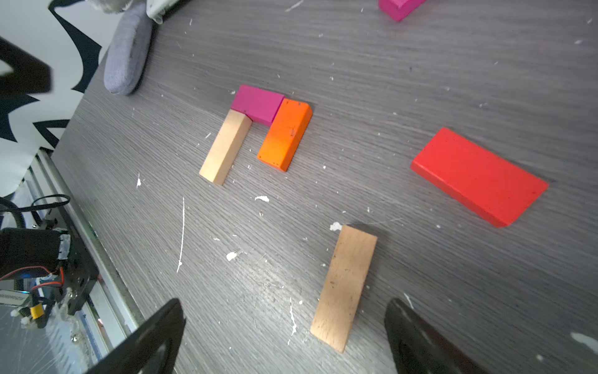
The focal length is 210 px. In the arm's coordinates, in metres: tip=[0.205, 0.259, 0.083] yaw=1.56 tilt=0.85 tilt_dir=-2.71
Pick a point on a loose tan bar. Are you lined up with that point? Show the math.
Loose tan bar: at (345, 289)
Going straight down, the gripper lands at: (326, 289)
Error right in the picture ≈ 0.013 m
Error up in the picture ≈ 0.001 m
Picture right, in the arm's axes = (cos(yaw), sin(yaw)) = (cos(1.56), sin(1.56)) = (0.011, 1.000)
Picture up, in the arm's axes = (-sin(yaw), cos(yaw)) = (-1.000, 0.011)
Move = error right · picture right + error up · picture up = 0.013 · (0.011, 1.000) + 0.001 · (-1.000, 0.011) = (-0.001, 0.013) m
Goal = tip + move = (0.205, 0.259) + (-0.001, 0.013) = (0.204, 0.272) m
Length of the move = √((-0.001)² + 0.013²) = 0.013 m
Lined up (within 0.02 m)? 0.013 < 0.02, so yes
